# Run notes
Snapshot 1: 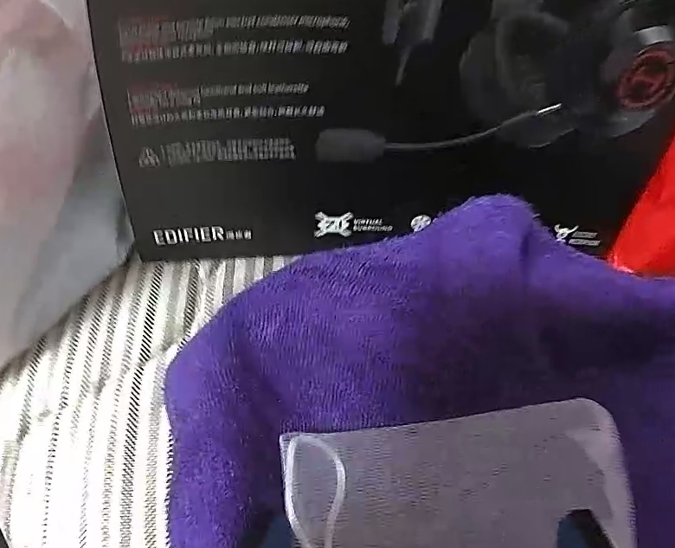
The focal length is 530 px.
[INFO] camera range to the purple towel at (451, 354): 6 in
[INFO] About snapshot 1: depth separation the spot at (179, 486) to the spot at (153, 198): 3 in
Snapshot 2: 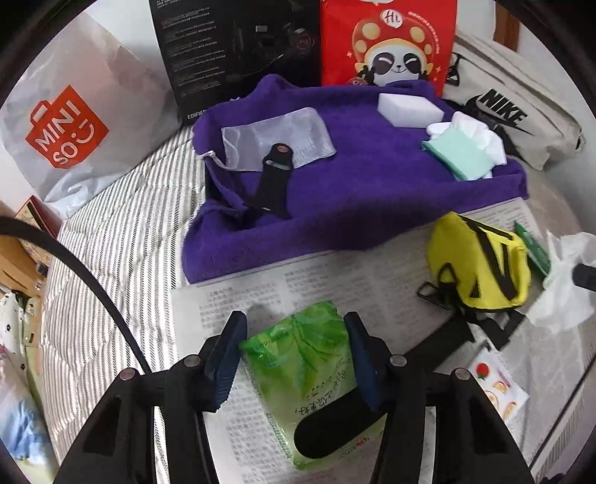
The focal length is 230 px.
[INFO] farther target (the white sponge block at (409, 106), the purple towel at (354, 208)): The white sponge block
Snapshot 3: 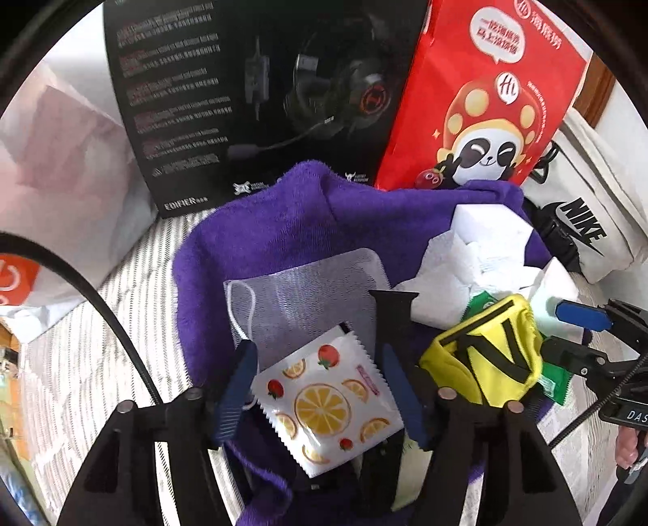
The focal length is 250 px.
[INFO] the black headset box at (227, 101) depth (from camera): 5 in
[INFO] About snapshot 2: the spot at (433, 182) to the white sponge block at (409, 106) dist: 5 in
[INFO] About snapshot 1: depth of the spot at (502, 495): 5 in
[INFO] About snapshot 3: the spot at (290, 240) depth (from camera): 6 in
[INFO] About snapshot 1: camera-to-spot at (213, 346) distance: 6 in
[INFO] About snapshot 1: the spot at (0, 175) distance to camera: 6 in
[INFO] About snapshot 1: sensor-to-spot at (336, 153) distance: 7 in
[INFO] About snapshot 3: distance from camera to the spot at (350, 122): 6 in
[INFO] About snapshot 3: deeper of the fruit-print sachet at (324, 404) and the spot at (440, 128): The spot at (440, 128)
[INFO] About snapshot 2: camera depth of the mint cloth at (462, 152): 7 in
